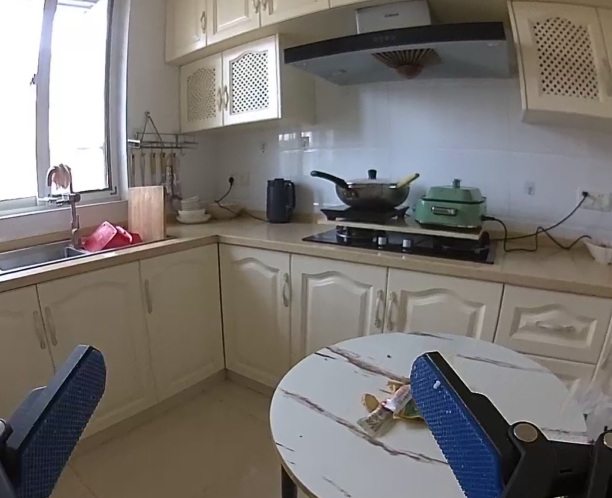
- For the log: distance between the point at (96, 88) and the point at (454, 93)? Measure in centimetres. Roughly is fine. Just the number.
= 195
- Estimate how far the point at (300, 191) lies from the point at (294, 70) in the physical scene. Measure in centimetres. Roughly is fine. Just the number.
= 69
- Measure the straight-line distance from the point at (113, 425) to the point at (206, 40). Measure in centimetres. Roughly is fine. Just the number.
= 202
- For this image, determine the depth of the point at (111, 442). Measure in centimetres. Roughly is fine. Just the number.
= 128
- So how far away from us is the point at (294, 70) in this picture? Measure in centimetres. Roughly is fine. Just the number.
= 184
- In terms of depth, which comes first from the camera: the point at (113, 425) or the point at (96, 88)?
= point at (113, 425)
